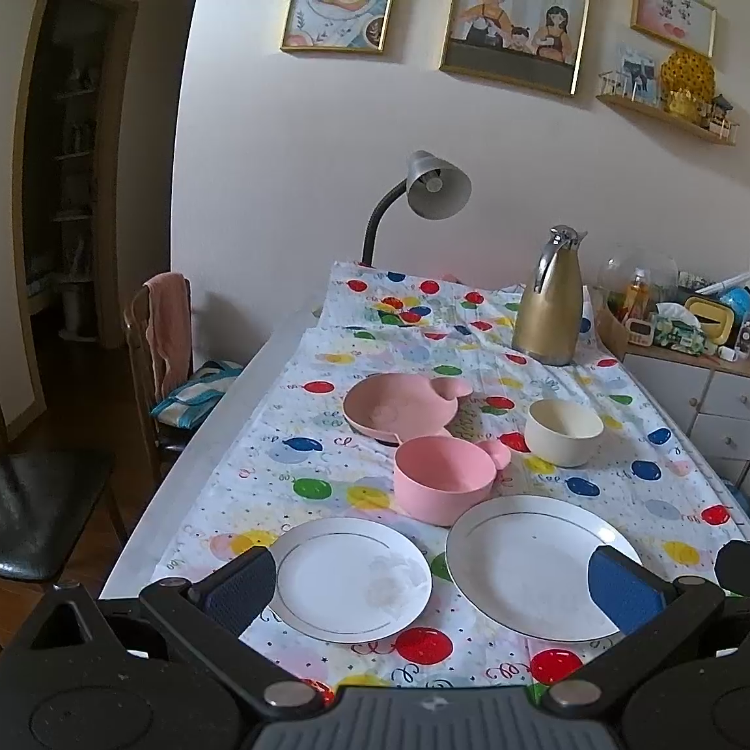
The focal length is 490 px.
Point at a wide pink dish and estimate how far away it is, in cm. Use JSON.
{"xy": [389, 407], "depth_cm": 72.4}
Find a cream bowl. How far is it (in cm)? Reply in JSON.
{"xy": [559, 442], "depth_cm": 62.2}
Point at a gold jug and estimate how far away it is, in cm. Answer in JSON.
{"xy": [552, 304], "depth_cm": 93.0}
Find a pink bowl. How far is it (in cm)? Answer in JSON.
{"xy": [439, 495], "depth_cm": 48.0}
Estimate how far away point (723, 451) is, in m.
1.276
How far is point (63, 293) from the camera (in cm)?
242.7
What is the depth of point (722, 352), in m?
1.207
